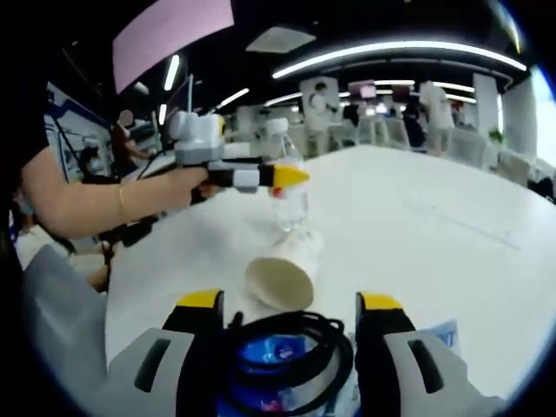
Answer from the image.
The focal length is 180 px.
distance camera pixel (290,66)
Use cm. The camera is 357.9 centimeters from pixel (290,66).
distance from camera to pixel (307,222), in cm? Its depth is about 32.0 centimeters.
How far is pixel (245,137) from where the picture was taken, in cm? The camera is 476.9 centimeters from pixel (245,137).
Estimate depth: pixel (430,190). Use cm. Somewhere near 34.1 centimeters.
